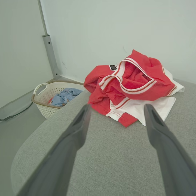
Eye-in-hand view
Query: Which of the garment at pixel (x=132, y=87) and pixel (x=59, y=17) is at the front, depth-wise?
Result: The garment at pixel (x=132, y=87) is nearer.
Query: Which of pixel (x=83, y=13) and pixel (x=139, y=90) is at the front, depth-wise?
Result: Pixel (x=139, y=90) is nearer.
Query: Which of pixel (x=114, y=14) and pixel (x=164, y=162) is at the front, depth-wise?
Result: Pixel (x=164, y=162) is nearer.
Query: Which of pixel (x=91, y=185) and pixel (x=142, y=88) is at the front, depth-wise?
Result: Pixel (x=91, y=185) is nearer.
Query: Tell me how far it is between pixel (x=164, y=162) and the garment at pixel (x=132, y=87). Use inches.
Result: About 8.6 in, straight-line.
